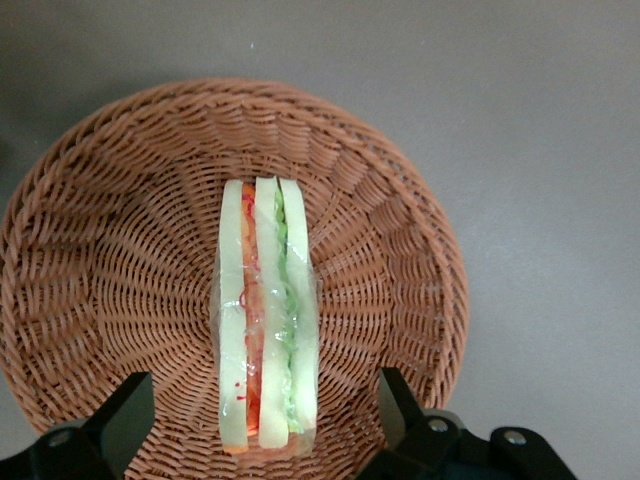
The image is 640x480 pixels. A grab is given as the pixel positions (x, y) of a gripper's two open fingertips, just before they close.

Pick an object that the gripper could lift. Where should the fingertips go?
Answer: [[206, 342], [336, 342]]

